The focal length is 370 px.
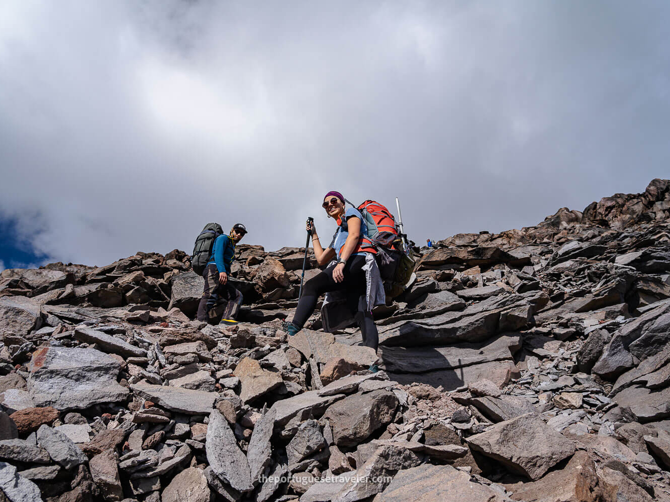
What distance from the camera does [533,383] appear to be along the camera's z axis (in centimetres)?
678

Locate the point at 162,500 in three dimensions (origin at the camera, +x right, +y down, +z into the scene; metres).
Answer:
(-1.59, 2.31, 3.39)

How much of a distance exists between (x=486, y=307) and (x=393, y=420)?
20.2 feet

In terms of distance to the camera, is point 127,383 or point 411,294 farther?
point 411,294

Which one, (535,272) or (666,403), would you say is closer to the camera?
(666,403)

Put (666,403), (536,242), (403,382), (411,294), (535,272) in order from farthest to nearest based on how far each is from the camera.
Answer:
(536,242), (535,272), (411,294), (403,382), (666,403)

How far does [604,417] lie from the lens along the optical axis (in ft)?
16.8

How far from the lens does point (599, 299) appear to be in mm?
9790

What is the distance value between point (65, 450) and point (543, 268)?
17893mm

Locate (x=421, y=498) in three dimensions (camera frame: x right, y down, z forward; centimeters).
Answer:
(69, 200, 301)

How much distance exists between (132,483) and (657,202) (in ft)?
150

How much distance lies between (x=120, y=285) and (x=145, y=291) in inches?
33.8

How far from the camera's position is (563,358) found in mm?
7622

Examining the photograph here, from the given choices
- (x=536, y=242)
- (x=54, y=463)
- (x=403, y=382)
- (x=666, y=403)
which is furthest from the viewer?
(x=536, y=242)

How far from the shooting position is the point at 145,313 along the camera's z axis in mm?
8699

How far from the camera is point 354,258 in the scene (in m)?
6.14

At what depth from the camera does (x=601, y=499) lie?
2908mm

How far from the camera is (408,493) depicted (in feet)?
10.1

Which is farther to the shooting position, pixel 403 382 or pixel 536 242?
pixel 536 242

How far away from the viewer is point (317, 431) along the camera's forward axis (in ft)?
12.9

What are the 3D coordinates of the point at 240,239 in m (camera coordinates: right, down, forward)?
(-2.95, -0.36, 11.49)

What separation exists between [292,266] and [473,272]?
7543 millimetres

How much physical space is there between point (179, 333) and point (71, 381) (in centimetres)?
224
